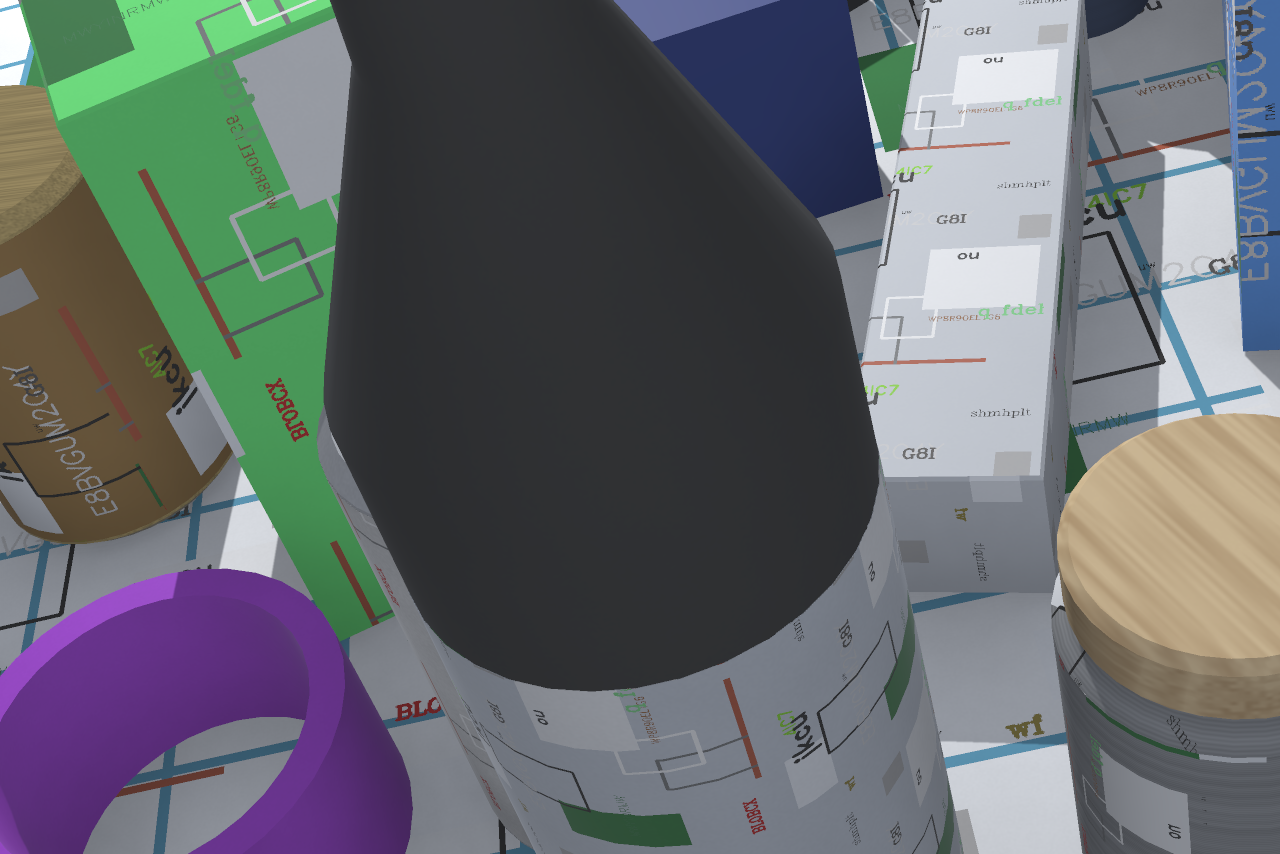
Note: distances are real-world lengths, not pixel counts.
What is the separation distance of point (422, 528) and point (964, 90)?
31.6 cm

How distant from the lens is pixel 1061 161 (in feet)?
1.659

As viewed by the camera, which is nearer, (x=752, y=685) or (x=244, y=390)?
(x=752, y=685)

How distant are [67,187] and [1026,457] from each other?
0.796 ft

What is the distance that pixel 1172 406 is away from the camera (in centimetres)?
49.2

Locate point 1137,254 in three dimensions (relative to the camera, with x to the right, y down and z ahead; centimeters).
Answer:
(13.6, -4.7, 53.4)

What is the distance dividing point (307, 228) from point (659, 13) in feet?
0.502

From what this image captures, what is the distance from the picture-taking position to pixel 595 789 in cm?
29.6

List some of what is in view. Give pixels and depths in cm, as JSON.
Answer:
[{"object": "box", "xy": [982, 293], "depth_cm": 47.7}]

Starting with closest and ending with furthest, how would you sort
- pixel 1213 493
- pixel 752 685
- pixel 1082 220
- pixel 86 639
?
pixel 752 685
pixel 1213 493
pixel 86 639
pixel 1082 220

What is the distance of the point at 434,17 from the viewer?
22.4 cm

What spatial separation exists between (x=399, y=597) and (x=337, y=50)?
11.3 cm

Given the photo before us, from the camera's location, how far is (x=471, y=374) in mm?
246

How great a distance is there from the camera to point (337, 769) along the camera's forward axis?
41.9 cm

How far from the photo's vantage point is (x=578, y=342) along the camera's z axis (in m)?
0.243

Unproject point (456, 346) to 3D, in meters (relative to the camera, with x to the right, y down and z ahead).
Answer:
(-0.023, -0.010, 0.245)

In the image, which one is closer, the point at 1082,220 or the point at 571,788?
the point at 571,788

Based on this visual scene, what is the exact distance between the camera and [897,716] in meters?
0.313
